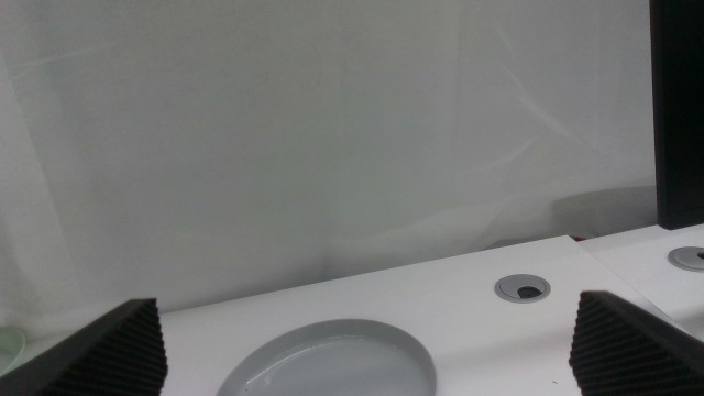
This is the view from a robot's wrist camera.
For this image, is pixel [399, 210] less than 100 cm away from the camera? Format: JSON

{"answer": true}

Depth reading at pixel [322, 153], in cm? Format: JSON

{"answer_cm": 59.1}

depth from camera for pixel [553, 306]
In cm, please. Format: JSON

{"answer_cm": 49.7}

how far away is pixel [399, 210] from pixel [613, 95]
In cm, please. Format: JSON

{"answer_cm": 31.1}

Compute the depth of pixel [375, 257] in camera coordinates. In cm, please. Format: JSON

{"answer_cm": 64.8}

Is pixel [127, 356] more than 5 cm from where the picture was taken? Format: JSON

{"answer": true}

